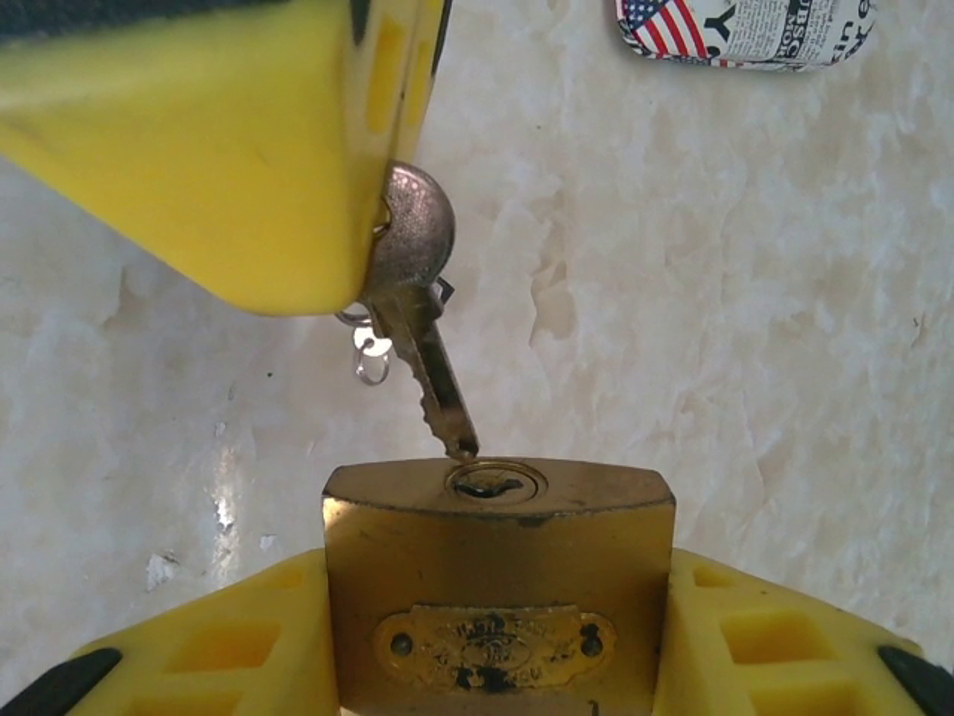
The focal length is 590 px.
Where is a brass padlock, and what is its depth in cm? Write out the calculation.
Location: (498, 585)
Edges: (330, 587), (665, 587)
Span in pixels = 665 − 330 = 335 px
Real span ≈ 4.5 cm
Depth = focal length × real span ÷ span in pixels = 590 × 4.5 ÷ 335 = 7.9 cm
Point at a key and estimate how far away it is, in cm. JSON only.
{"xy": [415, 242], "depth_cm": 7.3}
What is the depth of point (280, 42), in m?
0.041
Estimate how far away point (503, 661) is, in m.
0.061
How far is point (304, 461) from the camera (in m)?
0.262
